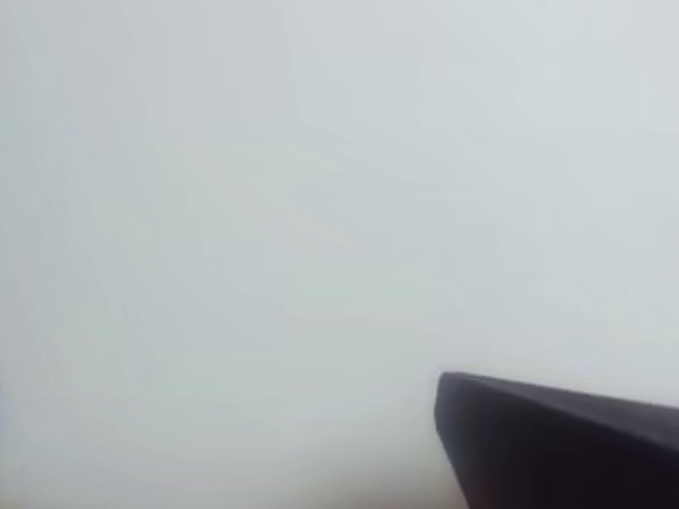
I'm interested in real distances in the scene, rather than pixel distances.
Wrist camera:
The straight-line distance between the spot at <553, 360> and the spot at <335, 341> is 22 cm.
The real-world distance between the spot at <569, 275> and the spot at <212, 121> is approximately 38 cm.
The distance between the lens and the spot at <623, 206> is 67 cm.
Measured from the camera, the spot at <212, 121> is 68 cm away.
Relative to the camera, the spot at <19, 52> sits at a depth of 68 cm.
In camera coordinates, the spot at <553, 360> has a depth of 68 cm.
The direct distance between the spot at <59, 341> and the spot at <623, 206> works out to 59 cm.
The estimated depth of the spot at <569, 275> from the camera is 67 cm.
